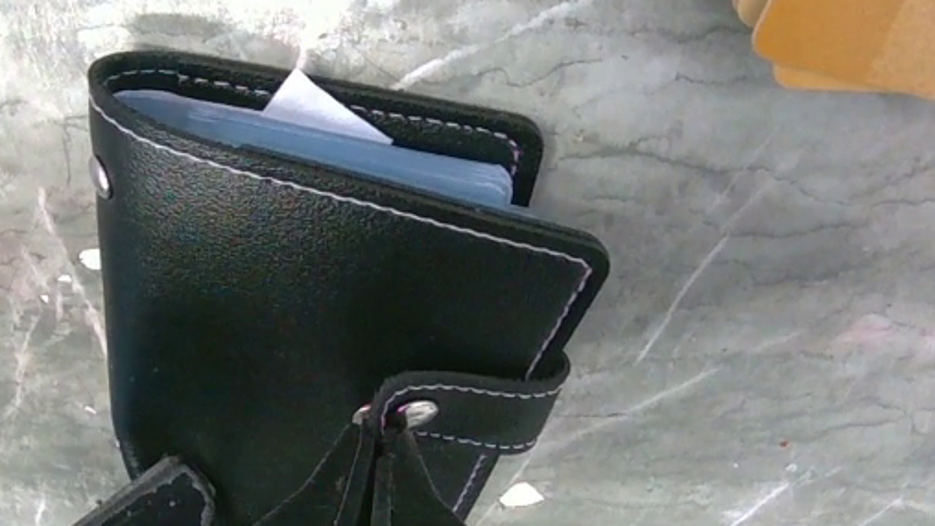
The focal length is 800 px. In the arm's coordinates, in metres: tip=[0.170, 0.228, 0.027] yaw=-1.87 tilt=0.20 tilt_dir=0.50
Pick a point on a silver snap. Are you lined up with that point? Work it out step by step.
Silver snap: pixel (417, 410)
Spot straight below the gripper: (394, 363)
Error right in the picture ≈ 0.008 m
Error up in the picture ≈ 0.008 m, ignoring height (the point only appears below the landing spot because of the viewpoint)
Picture right, in the arm's axes = (cos(yaw), sin(yaw)) = (cos(-1.87), sin(-1.87)) = (-0.295, -0.956)
Picture up, in the arm's axes = (-sin(yaw), cos(yaw)) = (0.956, -0.295)
Move = error right * picture right + error up * picture up = 0.008 * (-0.295, -0.956) + 0.008 * (0.956, -0.295) = (0.005, -0.010) m
Target = tip + move = (0.170, 0.228) + (0.005, -0.010) = (0.175, 0.218) m
Length of the move = sqrt(0.005^2 + (-0.010)^2) = 0.011 m
Lined up (within 0.02 m)? 0.011 < 0.02, so yes
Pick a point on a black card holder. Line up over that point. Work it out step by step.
Black card holder: pixel (319, 290)
Spot straight below the gripper: (394, 363)
Error right in the picture ≈ -0.009 m
Error up in the picture ≈ 0.032 m
Picture right, in the arm's axes = (cos(yaw), sin(yaw)) = (cos(-1.87), sin(-1.87)) = (-0.295, -0.956)
Picture up, in the arm's axes = (-sin(yaw), cos(yaw)) = (0.956, -0.295)
Move = error right * picture right + error up * picture up = -0.009 * (-0.295, -0.956) + 0.032 * (0.956, -0.295) = (0.033, -0.001) m
Target = tip + move = (0.170, 0.228) + (0.033, -0.001) = (0.203, 0.227) m
Length of the move = sqrt(0.033^2 + (-0.001)^2) = 0.033 m
Already lined up (within 0.02 m)? 0.033 >= 0.02, so no
